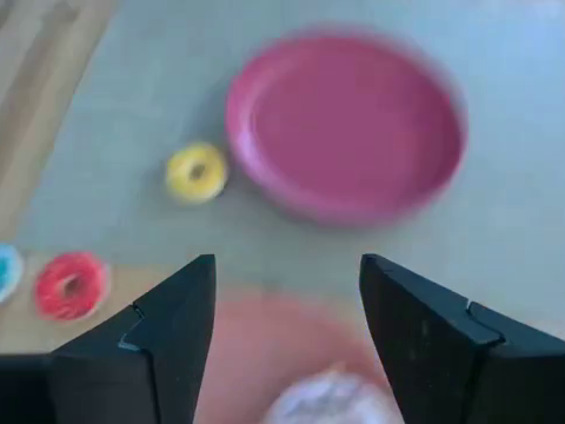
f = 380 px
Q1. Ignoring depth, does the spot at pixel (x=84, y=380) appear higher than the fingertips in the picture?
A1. no

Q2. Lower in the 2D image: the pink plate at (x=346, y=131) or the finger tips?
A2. the finger tips

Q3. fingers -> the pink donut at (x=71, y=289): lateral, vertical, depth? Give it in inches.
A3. 5.5 left, 3.4 down, 5.1 forward

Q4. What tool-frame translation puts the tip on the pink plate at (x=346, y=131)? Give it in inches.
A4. 2.6 right, 0.2 up, 9.6 forward

